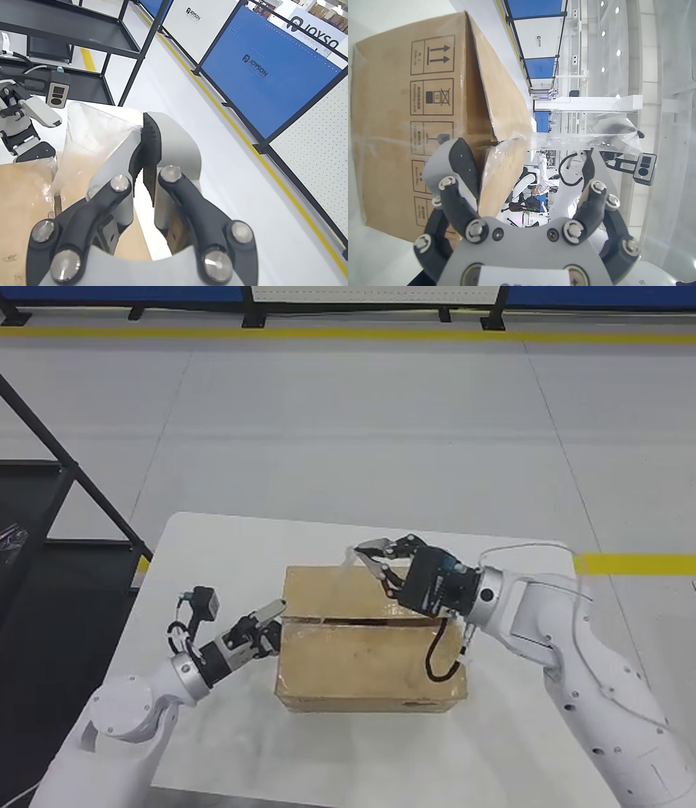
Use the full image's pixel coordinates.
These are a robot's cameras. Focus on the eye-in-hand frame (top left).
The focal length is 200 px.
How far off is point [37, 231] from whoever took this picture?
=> 7.3 cm
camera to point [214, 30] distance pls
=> 226.5 cm
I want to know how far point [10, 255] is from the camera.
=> 23.3 cm
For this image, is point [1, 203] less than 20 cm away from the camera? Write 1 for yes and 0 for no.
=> 0
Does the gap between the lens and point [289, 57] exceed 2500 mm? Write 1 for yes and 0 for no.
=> 0
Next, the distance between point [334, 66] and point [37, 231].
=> 219.1 cm
